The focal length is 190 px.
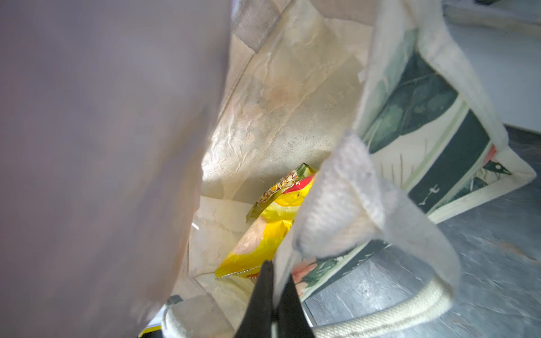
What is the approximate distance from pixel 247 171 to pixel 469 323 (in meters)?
0.29

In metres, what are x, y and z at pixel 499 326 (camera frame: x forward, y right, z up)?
(0.180, 0.214, -0.146)

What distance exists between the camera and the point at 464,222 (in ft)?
0.70

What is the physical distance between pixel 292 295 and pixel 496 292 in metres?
0.25

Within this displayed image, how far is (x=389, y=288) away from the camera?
9.74 inches

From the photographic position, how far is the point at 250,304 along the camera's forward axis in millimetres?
66

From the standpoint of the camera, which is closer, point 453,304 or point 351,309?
point 453,304

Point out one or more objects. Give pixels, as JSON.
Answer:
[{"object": "thick cream loop handle", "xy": [410, 310]}]

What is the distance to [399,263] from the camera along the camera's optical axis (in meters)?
0.25

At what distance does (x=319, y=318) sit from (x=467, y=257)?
0.22m

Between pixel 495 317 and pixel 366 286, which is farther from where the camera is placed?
pixel 366 286

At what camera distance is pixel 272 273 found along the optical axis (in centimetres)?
8.3

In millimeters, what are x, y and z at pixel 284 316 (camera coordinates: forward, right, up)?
(61, 3, -47)

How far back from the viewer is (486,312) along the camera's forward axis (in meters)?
0.19

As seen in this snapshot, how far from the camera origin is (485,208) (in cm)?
20.5

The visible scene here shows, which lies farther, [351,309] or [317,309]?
[317,309]

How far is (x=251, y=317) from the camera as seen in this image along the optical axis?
6.0 cm
